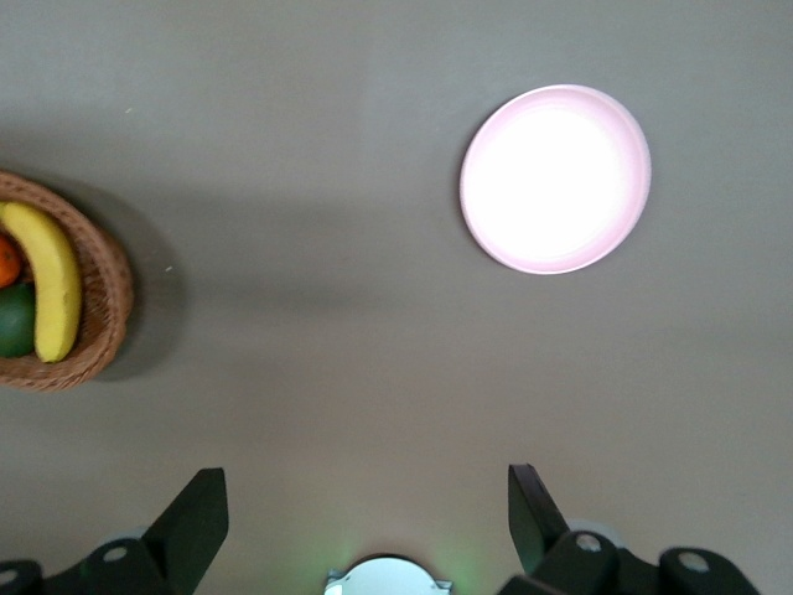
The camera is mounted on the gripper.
How far apart are the fingertips and the pink plate at (556, 177)? A rough figure will do. Write numbers in words.
=> eighteen inches
